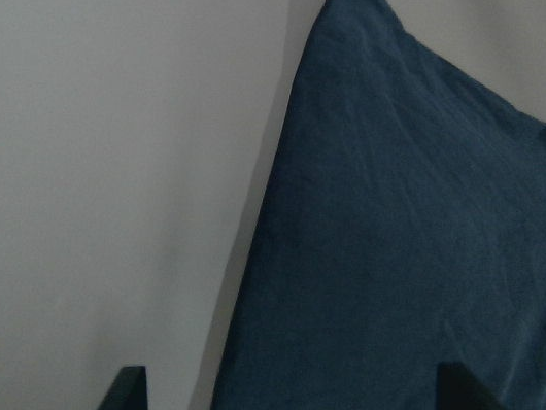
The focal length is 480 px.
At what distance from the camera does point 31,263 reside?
8.79 inches

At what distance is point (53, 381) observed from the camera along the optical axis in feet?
0.70

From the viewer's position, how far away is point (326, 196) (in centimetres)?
31.1

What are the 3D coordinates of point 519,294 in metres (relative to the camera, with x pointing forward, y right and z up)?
(0.375, 0.188, -0.068)

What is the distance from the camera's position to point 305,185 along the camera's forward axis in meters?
0.31

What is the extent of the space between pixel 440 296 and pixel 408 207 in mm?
64

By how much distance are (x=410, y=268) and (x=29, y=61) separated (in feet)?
0.87

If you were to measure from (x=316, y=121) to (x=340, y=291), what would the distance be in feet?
0.38

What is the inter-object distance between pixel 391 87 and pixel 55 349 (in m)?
0.29

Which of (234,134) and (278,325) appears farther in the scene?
(234,134)

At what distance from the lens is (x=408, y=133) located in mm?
366

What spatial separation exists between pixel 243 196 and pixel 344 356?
111 mm

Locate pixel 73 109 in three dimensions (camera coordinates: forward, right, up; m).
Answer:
(0.253, -0.107, 0.051)

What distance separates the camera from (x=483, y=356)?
337mm

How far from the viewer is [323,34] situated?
1.153ft

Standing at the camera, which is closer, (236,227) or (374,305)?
(236,227)

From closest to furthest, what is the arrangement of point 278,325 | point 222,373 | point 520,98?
point 222,373
point 278,325
point 520,98

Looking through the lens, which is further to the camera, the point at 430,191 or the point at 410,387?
the point at 430,191

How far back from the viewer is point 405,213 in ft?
1.11

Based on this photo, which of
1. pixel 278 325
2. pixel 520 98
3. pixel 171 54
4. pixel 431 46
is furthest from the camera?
pixel 520 98

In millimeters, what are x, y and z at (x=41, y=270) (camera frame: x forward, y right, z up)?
(225, -110, -31)

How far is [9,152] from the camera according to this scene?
0.23 metres

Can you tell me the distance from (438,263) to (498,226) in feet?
0.26
